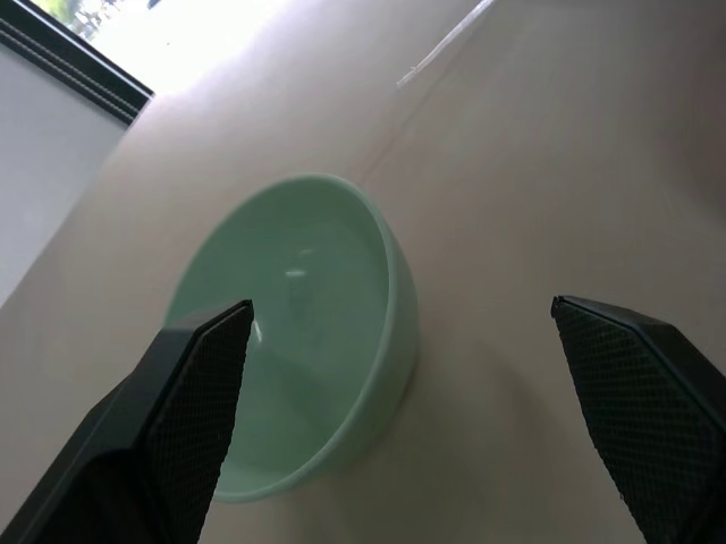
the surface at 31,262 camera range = 0.615 m
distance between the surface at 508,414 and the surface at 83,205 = 0.676 m
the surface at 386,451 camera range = 0.178 m
